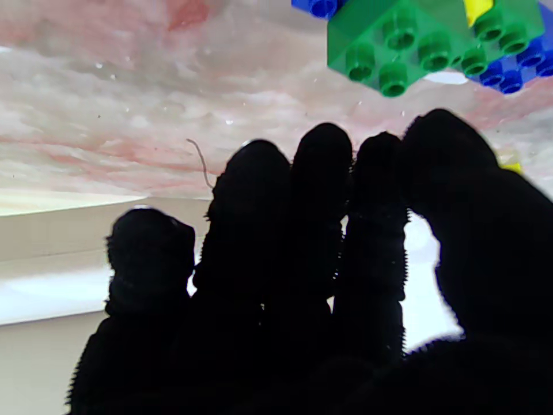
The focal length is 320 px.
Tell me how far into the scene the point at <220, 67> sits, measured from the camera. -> Approx. 17.0 cm
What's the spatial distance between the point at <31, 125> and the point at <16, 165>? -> Approx. 11.9 cm
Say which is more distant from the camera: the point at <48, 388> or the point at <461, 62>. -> The point at <48, 388>
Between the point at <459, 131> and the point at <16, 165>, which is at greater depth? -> The point at <16, 165>
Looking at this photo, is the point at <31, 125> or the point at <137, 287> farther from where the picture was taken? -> The point at <31, 125>
